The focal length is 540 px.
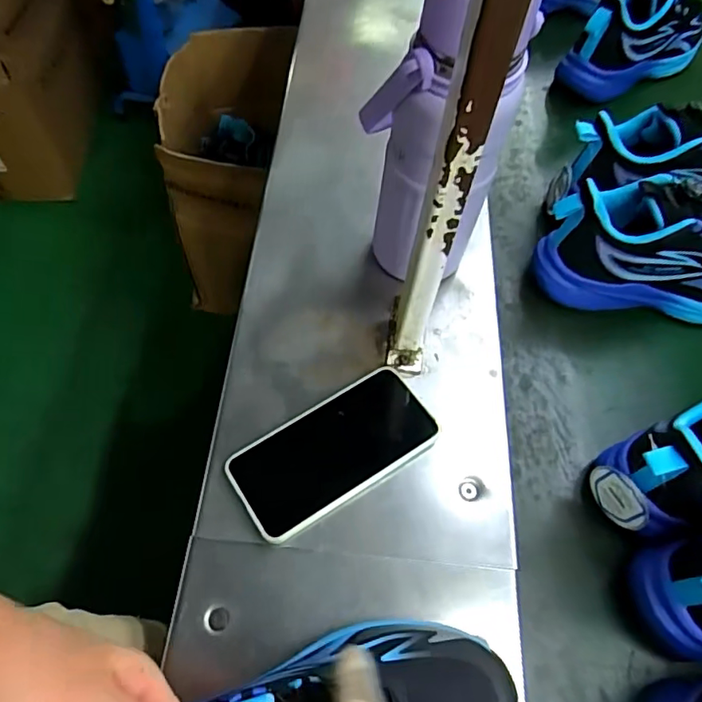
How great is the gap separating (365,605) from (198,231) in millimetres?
890

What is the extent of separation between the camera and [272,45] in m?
1.149

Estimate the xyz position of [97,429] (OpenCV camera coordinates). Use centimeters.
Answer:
(-55.4, 17.1, 114.0)

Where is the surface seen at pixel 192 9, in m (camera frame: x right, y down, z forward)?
(-0.473, -1.011, 1.618)

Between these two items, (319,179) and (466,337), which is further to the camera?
(319,179)

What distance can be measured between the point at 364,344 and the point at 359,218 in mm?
157

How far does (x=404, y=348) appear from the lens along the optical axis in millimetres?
473

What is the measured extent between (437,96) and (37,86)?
1285mm

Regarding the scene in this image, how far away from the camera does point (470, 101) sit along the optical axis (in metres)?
0.275

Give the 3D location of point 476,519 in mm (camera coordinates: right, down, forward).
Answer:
(94, 127, 404)

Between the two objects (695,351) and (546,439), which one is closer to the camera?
(546,439)

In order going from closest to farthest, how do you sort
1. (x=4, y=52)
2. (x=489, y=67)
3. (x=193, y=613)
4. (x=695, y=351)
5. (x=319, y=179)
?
(x=489, y=67) → (x=193, y=613) → (x=695, y=351) → (x=319, y=179) → (x=4, y=52)

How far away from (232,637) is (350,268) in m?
0.340

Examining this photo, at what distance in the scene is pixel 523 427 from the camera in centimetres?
47.1

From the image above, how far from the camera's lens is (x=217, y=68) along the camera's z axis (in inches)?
46.74

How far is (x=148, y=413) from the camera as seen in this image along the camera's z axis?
4.025 feet

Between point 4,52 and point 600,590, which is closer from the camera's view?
point 600,590

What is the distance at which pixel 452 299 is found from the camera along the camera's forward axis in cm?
52.2

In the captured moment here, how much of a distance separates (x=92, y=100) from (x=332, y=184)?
1395 millimetres

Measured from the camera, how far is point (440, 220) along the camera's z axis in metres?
0.345

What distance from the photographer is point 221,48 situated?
114.1 centimetres

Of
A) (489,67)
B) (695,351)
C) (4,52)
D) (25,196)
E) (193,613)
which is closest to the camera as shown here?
(489,67)
